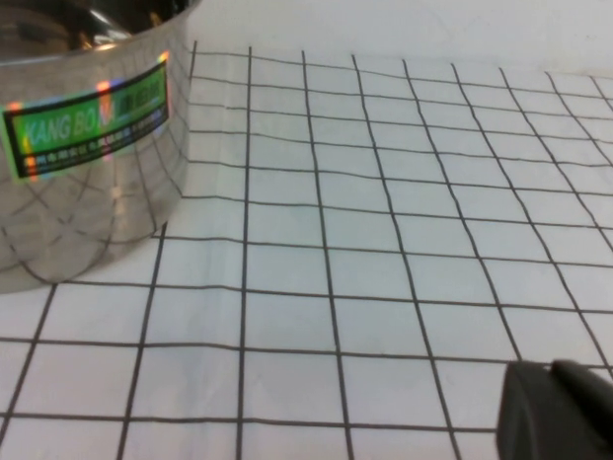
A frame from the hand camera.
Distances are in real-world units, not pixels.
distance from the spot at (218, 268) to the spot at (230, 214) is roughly 5 centimeters
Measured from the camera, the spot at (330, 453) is 26 centimeters away.
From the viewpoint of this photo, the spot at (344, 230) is 37 centimeters away.
